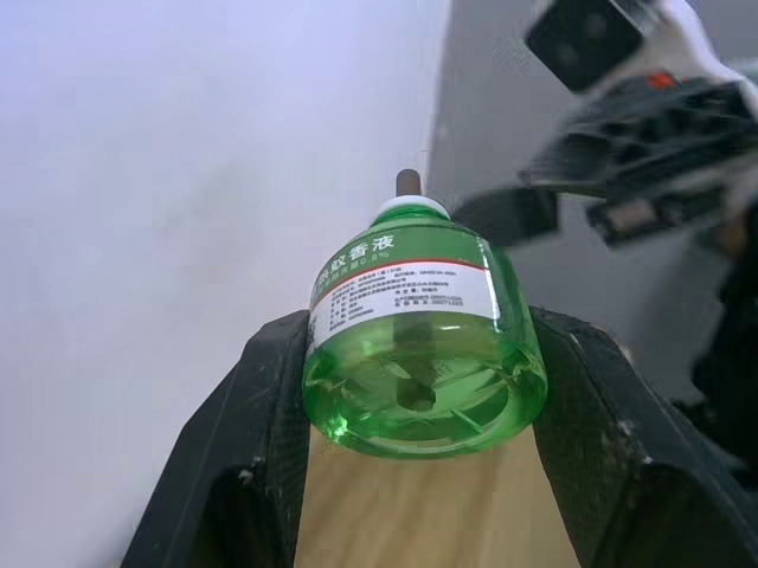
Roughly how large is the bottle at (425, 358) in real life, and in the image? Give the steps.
Physical size ≈ 5.6 cm
Opposite edges: (425, 198), (425, 457)
Size in pixels = 457 − 198 = 259 px
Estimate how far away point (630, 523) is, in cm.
6.1
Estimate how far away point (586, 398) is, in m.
0.067
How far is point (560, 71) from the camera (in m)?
0.176
